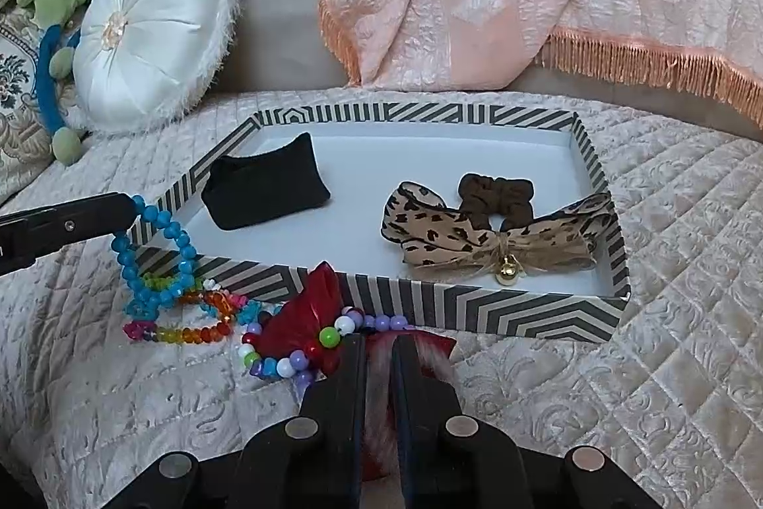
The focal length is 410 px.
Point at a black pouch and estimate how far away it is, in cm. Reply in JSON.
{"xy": [266, 189], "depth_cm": 29.5}
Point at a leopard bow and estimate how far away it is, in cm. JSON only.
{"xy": [484, 238], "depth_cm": 22.9}
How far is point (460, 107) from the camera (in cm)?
35.2
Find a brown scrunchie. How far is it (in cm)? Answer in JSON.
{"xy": [497, 192], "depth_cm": 26.0}
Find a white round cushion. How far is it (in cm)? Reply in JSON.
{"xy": [148, 33], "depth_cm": 49.3}
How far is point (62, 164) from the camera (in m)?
0.549
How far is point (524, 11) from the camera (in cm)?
38.1
